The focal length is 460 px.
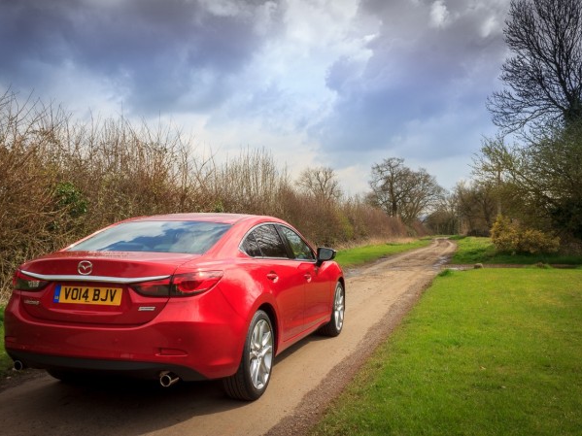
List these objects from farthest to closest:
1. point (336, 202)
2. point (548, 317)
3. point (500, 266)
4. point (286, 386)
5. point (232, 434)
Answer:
point (336, 202) > point (500, 266) > point (548, 317) > point (286, 386) > point (232, 434)

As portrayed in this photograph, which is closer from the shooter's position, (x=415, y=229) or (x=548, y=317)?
(x=548, y=317)

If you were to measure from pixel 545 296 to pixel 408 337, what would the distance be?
516 cm

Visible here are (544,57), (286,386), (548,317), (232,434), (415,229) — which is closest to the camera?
(232,434)

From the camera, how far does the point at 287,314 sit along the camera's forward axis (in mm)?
4813

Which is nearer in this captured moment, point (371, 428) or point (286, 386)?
point (371, 428)

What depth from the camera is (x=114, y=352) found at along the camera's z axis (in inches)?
130

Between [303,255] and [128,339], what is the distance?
2.91 m

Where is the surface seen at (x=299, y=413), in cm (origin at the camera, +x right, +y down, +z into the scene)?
(7, 164, 387)

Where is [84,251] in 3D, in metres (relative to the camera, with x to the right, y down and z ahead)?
(-1.82, 0.29, 4.00)

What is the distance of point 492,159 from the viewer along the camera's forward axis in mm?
24948

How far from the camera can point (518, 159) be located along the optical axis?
23.4m

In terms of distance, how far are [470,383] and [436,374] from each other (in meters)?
0.36

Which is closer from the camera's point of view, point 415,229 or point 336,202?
point 336,202

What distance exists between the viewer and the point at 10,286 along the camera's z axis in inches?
322

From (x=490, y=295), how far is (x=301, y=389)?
280 inches

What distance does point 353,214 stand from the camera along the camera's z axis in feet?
139

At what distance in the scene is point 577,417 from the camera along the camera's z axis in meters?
3.61

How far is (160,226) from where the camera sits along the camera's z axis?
452 centimetres

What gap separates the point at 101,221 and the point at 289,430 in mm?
8642

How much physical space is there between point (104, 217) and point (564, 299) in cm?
1021

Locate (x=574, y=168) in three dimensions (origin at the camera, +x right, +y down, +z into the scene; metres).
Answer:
(12.93, -2.26, 21.37)

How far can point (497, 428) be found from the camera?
337 cm
